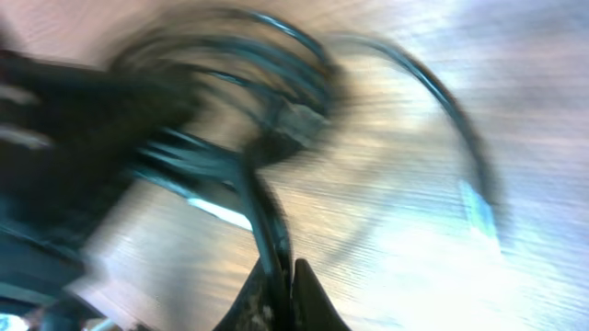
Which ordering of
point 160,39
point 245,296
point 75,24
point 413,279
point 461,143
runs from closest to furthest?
point 245,296
point 461,143
point 413,279
point 160,39
point 75,24

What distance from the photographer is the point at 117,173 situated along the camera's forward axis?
0.114 meters

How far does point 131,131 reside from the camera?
0.379 feet

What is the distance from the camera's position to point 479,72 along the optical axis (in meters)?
0.119

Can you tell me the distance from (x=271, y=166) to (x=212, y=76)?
7.1 cm

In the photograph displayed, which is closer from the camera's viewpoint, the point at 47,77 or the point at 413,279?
the point at 47,77

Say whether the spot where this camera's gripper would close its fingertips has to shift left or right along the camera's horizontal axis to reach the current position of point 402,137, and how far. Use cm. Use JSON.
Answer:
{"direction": "right", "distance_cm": 5.4}

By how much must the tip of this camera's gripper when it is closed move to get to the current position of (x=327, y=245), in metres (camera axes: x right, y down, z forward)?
(0.023, 0.018, 0.098)

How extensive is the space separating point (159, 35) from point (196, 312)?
28.4cm

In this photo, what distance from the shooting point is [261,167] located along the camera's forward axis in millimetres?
200

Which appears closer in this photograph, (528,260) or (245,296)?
(245,296)

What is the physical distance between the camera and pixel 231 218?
23.7 cm

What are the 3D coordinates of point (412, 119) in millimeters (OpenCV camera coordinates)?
(56, -21, 139)

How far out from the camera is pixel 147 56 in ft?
0.729

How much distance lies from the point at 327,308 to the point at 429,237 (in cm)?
11.1

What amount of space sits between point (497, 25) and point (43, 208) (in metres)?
0.173

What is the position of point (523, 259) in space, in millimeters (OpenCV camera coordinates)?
(105, 44, 134)

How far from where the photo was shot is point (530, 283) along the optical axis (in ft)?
0.446

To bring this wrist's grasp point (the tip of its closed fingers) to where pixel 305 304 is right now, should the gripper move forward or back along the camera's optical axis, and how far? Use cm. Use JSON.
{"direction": "back", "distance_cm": 3.0}

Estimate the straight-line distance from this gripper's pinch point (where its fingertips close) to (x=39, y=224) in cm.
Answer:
8.5

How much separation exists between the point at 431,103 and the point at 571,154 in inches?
2.12

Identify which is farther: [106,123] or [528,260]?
[528,260]

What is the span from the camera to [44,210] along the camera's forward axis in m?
0.098

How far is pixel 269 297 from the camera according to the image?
0.221 feet

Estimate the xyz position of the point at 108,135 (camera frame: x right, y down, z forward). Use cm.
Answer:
(-6.8, -1.1, 11.0)

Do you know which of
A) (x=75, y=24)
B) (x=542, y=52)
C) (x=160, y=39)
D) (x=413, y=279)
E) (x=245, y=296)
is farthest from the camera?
(x=75, y=24)

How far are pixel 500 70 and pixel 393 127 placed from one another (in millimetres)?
47
